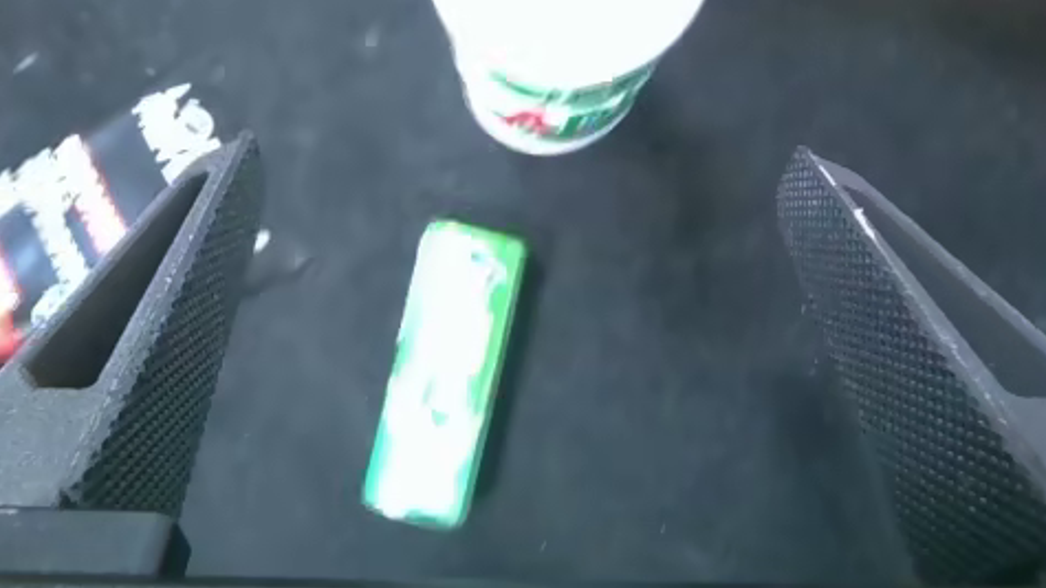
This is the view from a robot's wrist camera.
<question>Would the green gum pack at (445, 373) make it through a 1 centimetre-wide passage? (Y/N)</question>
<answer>N</answer>
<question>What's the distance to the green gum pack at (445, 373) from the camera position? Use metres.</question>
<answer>approximately 0.204 metres</answer>
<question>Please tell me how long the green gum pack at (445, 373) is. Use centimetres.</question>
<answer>approximately 8.6 centimetres</answer>
